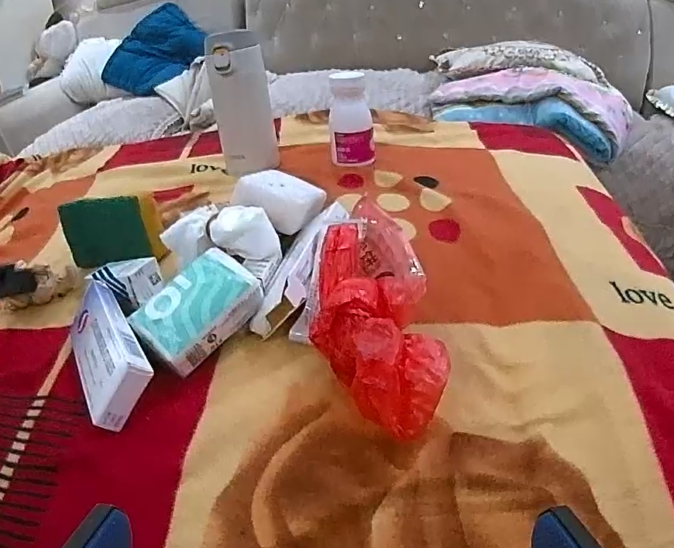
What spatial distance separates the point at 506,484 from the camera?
0.203 meters

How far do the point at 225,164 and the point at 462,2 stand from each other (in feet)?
4.175

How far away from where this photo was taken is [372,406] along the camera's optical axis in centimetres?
21.9

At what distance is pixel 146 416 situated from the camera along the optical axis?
25.3cm

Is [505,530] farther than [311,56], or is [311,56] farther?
[311,56]

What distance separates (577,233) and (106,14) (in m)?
2.199

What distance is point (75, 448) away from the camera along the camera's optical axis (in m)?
0.237

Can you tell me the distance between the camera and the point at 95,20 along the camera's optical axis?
5.868 feet

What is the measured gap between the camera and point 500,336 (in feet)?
0.940

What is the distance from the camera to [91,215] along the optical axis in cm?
38.2

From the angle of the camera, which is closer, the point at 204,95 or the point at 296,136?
the point at 296,136

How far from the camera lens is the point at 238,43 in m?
0.461

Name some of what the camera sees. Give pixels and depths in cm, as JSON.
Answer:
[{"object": "teal packet", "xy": [197, 310], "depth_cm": 27.9}, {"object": "small pill bottle", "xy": [350, 120], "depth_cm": 51.3}, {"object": "white medicine box", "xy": [108, 356], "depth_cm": 25.1}, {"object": "beige flask", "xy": [242, 105], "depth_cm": 50.2}, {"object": "red plastic bag", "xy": [376, 322], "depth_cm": 23.3}]

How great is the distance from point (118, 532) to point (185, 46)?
1899 millimetres

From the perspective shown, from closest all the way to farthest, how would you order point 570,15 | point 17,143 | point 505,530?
1. point 505,530
2. point 570,15
3. point 17,143

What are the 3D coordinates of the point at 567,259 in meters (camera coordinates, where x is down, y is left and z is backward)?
(-0.019, -0.184, -0.353)

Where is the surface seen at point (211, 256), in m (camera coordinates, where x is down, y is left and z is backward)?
(-0.013, 0.082, -0.308)

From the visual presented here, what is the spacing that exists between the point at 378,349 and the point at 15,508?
22.5 centimetres
